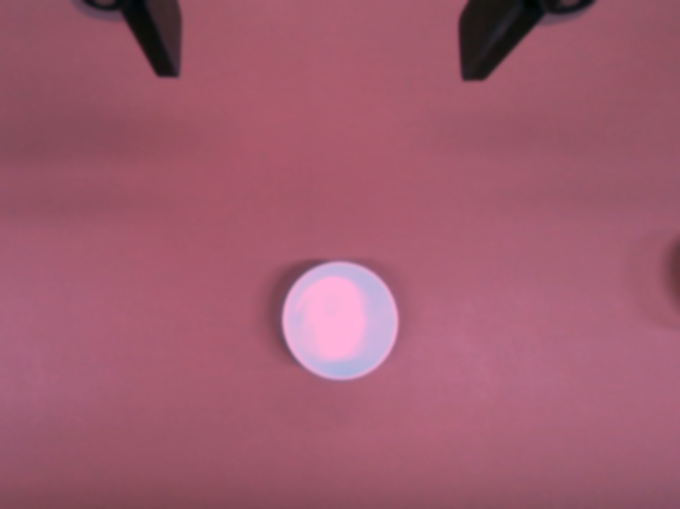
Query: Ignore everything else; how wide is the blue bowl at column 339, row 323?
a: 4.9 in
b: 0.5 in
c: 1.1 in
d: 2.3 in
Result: a: 4.9 in
